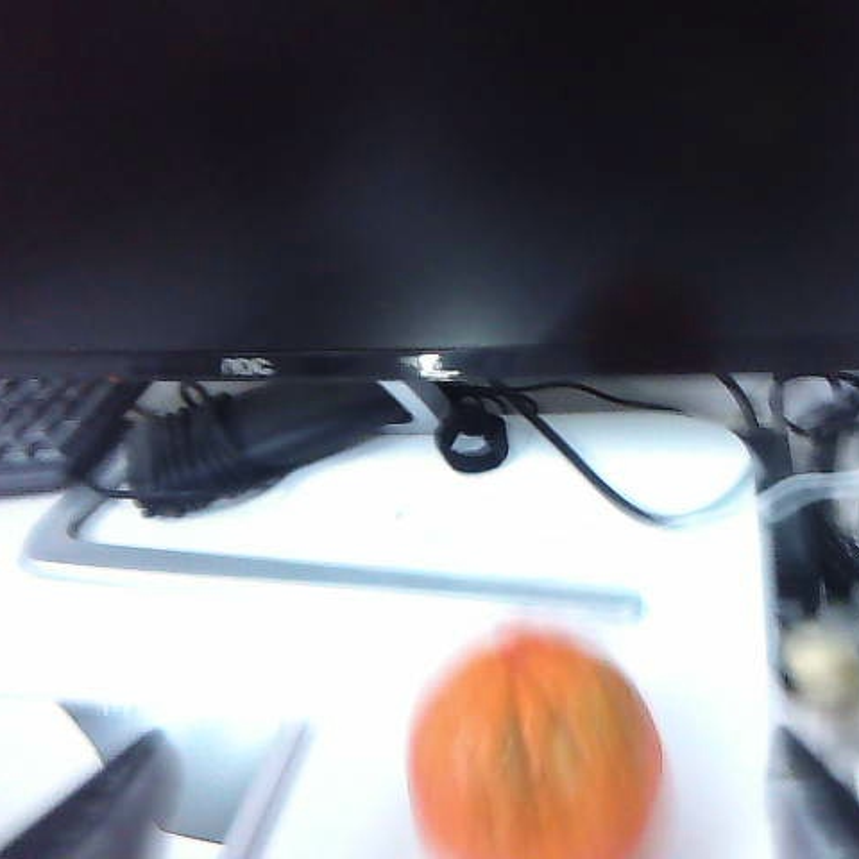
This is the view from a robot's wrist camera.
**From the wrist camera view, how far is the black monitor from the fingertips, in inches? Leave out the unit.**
10.2

